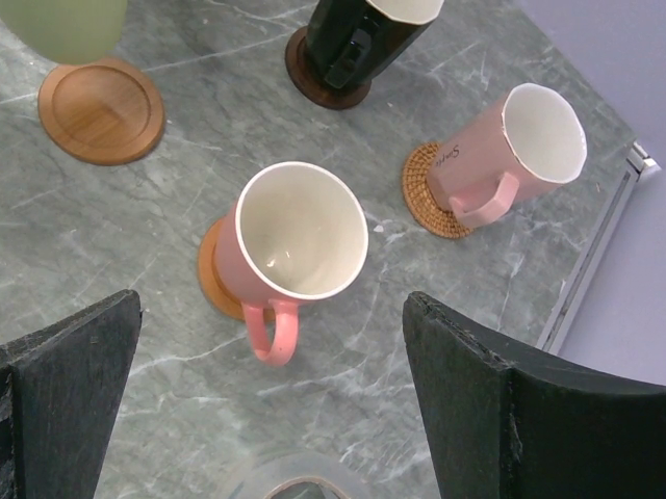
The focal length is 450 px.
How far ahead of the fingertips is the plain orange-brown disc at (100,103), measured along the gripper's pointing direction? 22.2 centimeters
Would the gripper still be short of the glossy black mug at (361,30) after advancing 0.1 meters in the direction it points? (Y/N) Y
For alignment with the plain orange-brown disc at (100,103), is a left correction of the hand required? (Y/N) Y
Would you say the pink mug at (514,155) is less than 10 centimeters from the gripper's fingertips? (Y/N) N
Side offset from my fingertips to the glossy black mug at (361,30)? Right 5.8 centimeters
